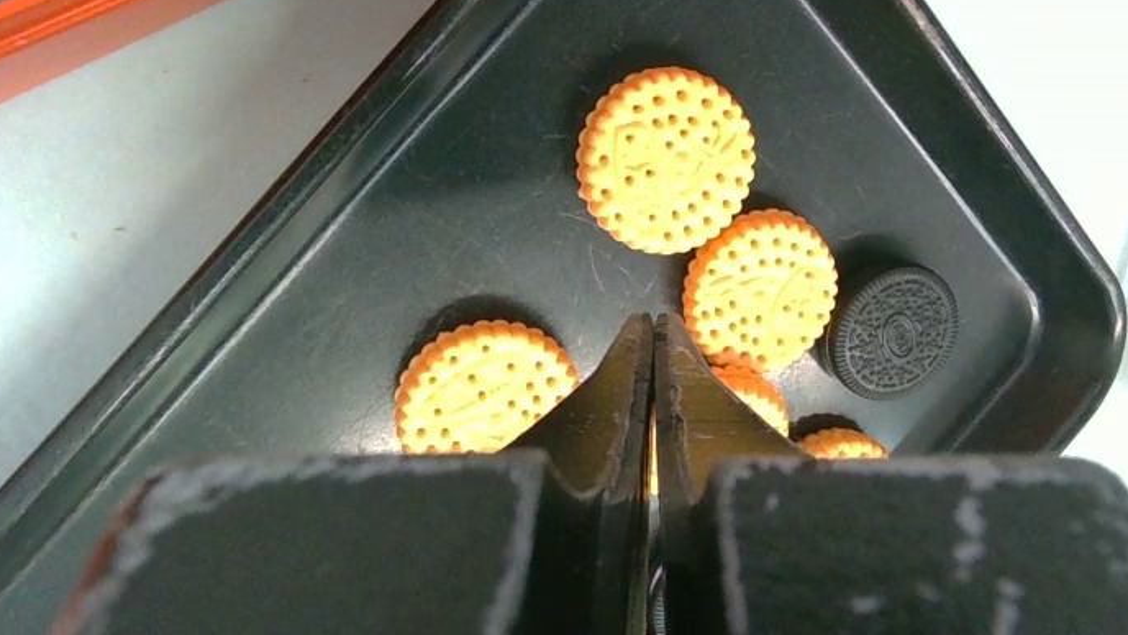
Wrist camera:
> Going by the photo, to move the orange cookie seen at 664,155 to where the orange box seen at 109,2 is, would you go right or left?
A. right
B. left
B
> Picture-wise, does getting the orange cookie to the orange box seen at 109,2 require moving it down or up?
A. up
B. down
A
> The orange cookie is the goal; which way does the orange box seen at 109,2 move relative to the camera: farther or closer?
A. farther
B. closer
A
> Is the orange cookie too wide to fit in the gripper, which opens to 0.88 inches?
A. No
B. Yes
B
